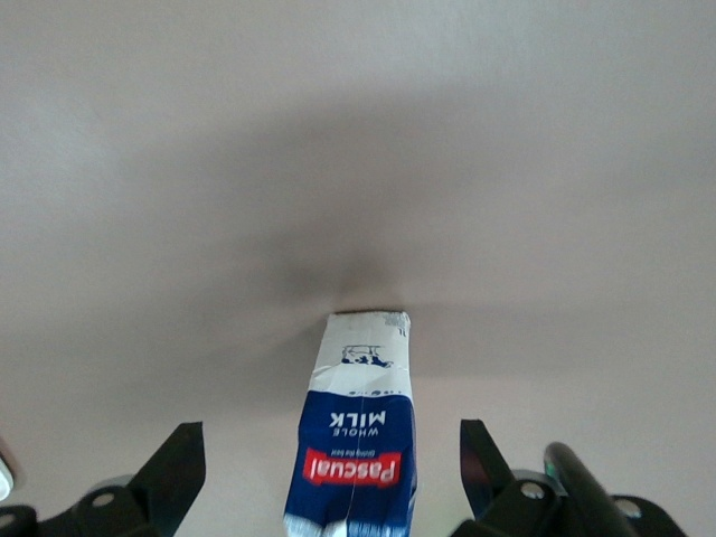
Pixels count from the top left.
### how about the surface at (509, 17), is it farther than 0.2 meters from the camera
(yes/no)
yes

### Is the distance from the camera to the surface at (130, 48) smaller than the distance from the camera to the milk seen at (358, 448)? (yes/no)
no

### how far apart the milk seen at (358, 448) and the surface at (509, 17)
0.294 meters

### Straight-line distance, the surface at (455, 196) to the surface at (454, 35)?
0.115 meters

